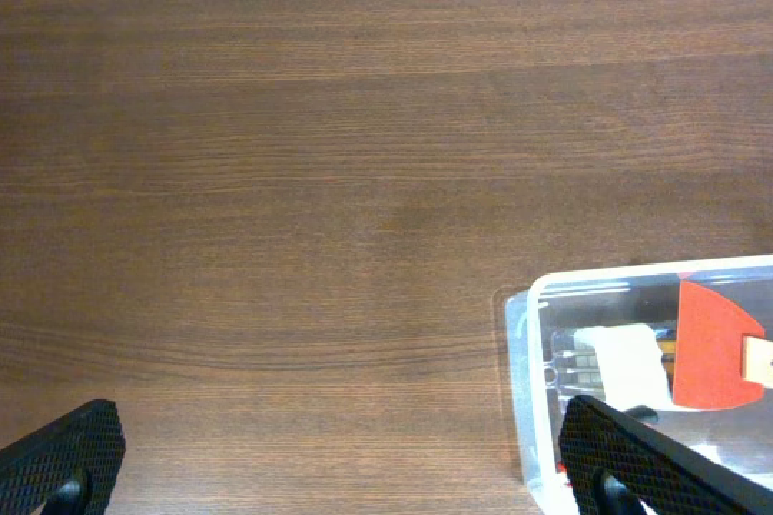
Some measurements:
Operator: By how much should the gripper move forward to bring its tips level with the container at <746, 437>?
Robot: ~20.3 cm
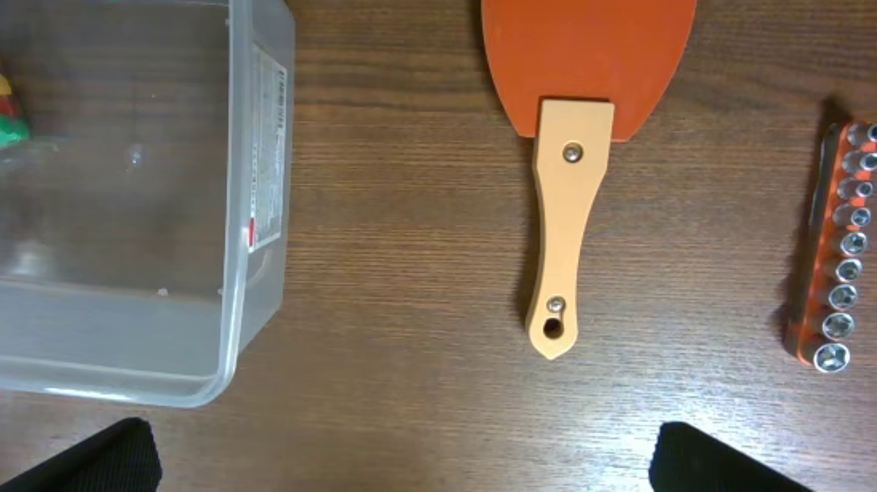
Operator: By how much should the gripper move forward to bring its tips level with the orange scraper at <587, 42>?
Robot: ~19.4 cm
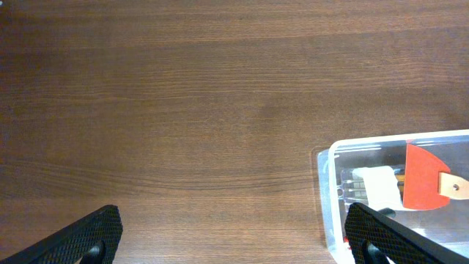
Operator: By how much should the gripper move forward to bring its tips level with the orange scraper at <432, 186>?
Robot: ~21.1 cm
